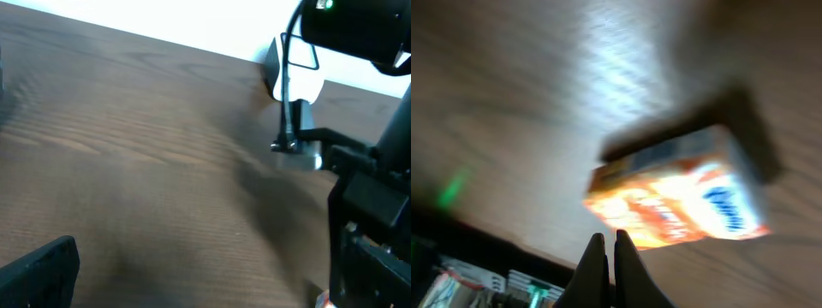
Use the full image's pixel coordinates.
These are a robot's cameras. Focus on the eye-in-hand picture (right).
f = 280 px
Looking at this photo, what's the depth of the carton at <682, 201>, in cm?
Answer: 11.8 cm.
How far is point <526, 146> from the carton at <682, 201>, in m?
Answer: 0.094 m.
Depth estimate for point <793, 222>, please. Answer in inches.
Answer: 6.2 in.
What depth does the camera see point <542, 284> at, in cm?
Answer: 28.2 cm.
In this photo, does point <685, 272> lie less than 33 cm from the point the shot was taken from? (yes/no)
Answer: Yes.
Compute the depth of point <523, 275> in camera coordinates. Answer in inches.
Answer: 11.0 in.
